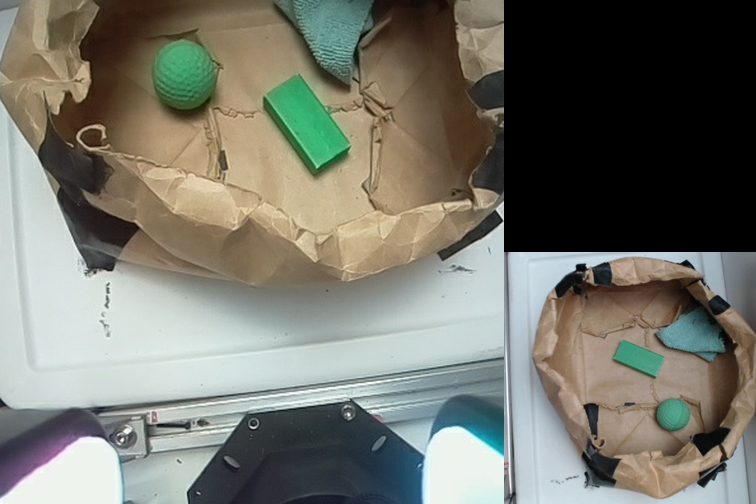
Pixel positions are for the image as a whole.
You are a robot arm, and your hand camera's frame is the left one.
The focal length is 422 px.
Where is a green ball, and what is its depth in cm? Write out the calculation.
Position in the image: (182, 74)
Edge pixels: (185, 38), (185, 111)
Apparent size = 111 - 38 = 73 px
Actual size: about 4.4 cm
Distance = focal length * actual size / apparent size = 422 * 4.4 / 73 = 25.4 cm
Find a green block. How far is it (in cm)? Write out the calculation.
Position in the image: (307, 123)
Edge pixels: (278, 85), (334, 162)
Apparent size = sqrt((334 - 278)^2 + (162 - 85)^2) = 95 px
Actual size: about 6.3 cm
Distance = focal length * actual size / apparent size = 422 * 6.3 / 95 = 28.0 cm
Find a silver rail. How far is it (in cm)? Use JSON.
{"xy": [406, 394], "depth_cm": 27.3}
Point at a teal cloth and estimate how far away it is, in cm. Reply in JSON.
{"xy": [327, 11], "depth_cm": 26.2}
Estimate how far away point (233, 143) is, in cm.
28.6
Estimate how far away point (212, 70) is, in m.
0.268
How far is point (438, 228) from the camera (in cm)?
17.3
